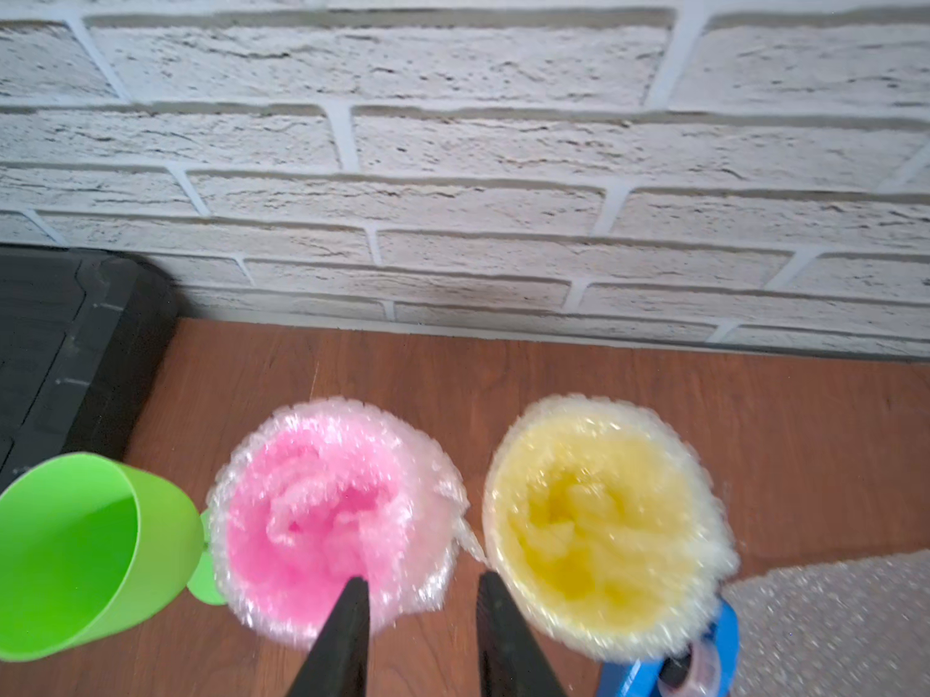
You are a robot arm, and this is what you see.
<question>Need the left-right offset of the bubble wrap at (338, 497) wrt the fingertips.</question>
<answer>Left by 1.8 inches.</answer>
<question>Along the line the hand is pointing, how far ahead of the fingertips does the bubble wrap at (338, 497) lie?</question>
<answer>Roughly 3.5 inches.</answer>
